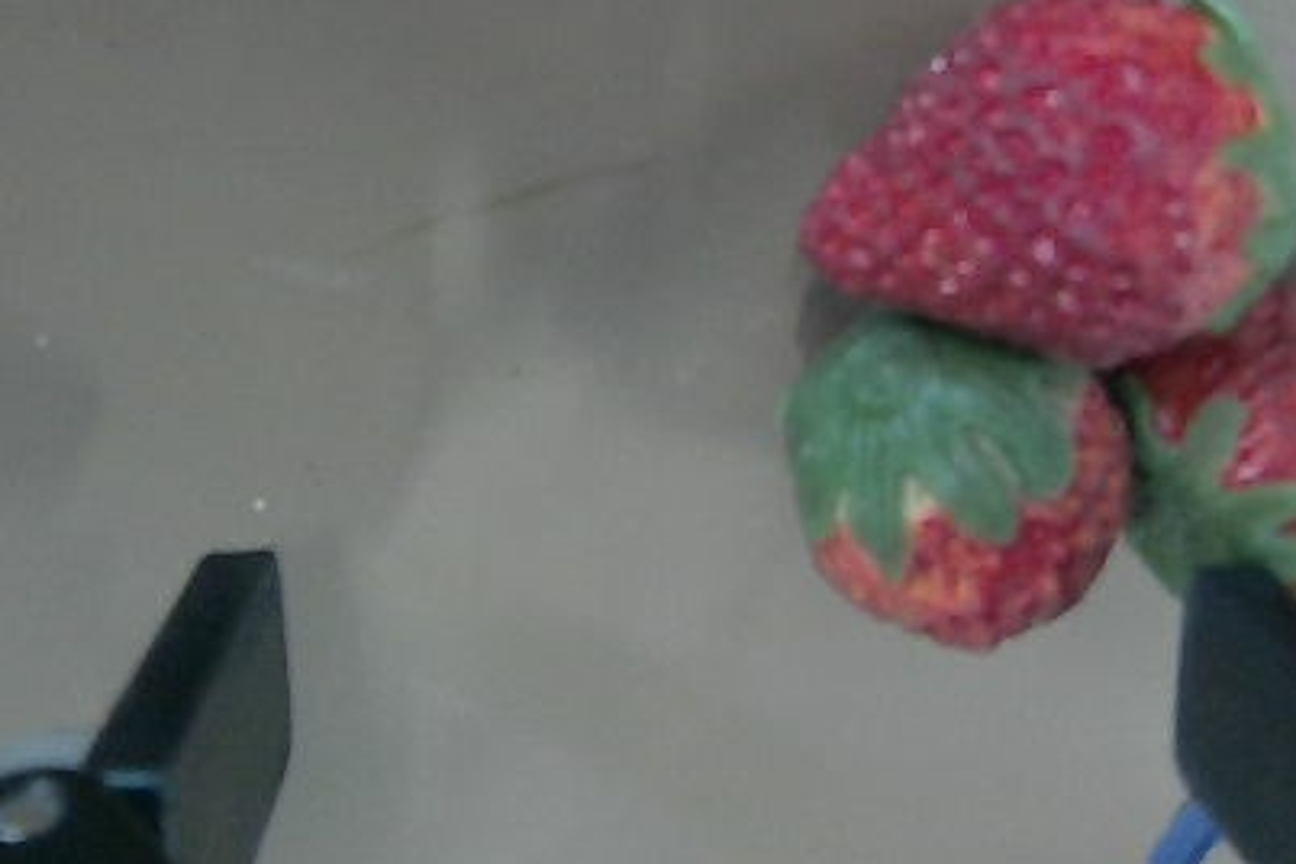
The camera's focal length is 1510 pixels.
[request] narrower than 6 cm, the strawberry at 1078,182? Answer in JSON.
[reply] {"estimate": true}
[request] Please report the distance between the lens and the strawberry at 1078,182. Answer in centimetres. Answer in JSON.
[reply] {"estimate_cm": 11.7}
